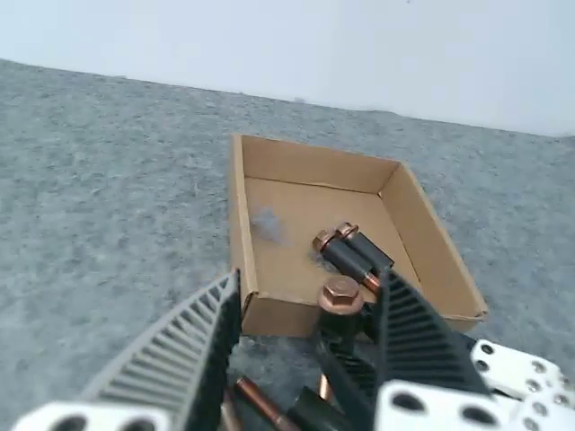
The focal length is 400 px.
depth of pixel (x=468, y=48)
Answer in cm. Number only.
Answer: 47.7
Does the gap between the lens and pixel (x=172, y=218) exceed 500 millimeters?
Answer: No.
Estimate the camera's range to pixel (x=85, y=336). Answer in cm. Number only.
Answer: 19.3
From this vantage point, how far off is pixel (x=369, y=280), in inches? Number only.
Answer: 10.1
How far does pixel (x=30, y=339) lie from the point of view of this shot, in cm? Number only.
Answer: 18.7
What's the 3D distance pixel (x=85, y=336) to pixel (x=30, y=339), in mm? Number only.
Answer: 24
